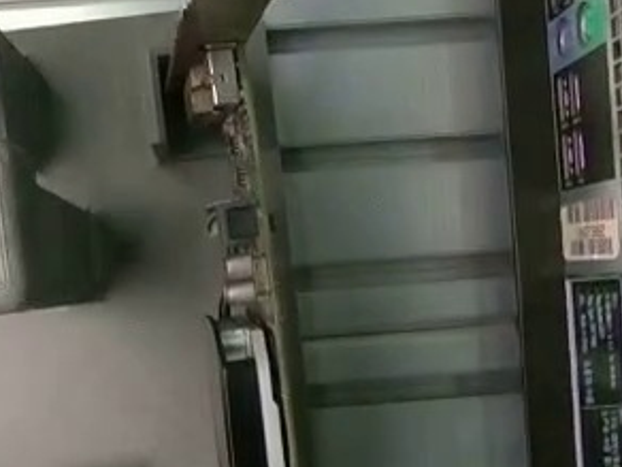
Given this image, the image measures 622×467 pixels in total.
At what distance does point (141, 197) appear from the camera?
0.893ft

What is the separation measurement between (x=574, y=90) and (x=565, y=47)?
0.61 inches

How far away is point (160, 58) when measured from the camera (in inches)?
9.49

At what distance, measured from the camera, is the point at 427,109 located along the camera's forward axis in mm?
286

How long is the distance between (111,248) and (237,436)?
97mm

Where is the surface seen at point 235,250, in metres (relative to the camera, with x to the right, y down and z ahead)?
(-0.019, 0.004, 0.207)

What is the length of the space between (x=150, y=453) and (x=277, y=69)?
0.13m

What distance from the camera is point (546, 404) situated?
27.1 centimetres

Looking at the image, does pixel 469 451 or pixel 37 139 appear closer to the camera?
pixel 37 139

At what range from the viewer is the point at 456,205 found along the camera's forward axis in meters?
0.29

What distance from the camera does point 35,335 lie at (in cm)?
26.6

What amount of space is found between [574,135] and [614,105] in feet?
0.09

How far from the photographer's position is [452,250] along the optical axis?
11.22 inches

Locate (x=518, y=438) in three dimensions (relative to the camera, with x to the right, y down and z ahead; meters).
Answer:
(0.070, 0.069, 0.284)

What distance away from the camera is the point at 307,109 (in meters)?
0.28

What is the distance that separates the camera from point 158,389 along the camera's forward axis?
0.27 meters

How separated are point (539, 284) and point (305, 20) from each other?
0.378 feet

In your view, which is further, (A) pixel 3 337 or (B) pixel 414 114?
(B) pixel 414 114

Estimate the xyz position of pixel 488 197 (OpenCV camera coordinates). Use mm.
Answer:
(59, -12, 286)

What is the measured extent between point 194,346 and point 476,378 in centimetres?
9.5
